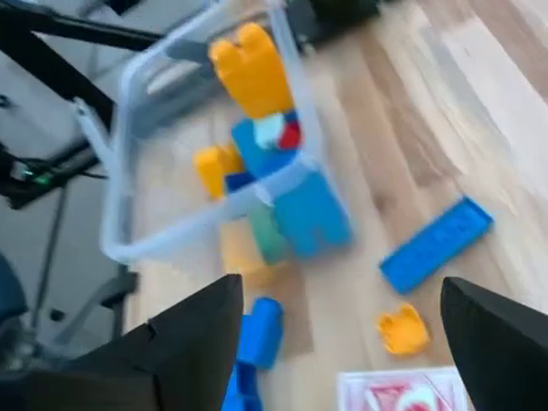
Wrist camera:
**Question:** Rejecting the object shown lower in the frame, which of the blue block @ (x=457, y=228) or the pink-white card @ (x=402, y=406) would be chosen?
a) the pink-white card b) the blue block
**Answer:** b) the blue block

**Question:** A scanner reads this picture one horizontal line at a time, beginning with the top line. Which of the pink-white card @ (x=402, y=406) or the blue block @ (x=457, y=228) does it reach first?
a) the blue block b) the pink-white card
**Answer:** a) the blue block

